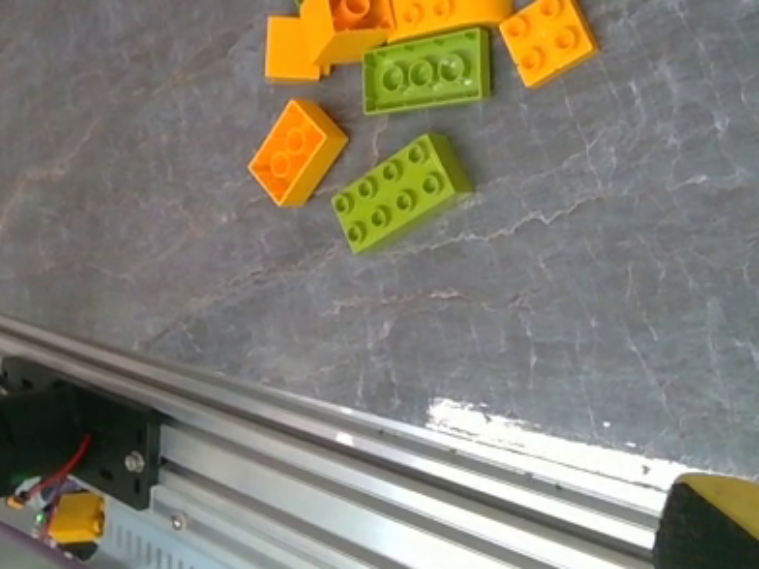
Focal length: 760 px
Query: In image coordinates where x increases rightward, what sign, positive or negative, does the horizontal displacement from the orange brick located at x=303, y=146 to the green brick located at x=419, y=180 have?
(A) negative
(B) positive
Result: (B)
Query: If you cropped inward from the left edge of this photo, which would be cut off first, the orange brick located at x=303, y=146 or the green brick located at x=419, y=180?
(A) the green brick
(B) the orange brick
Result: (B)
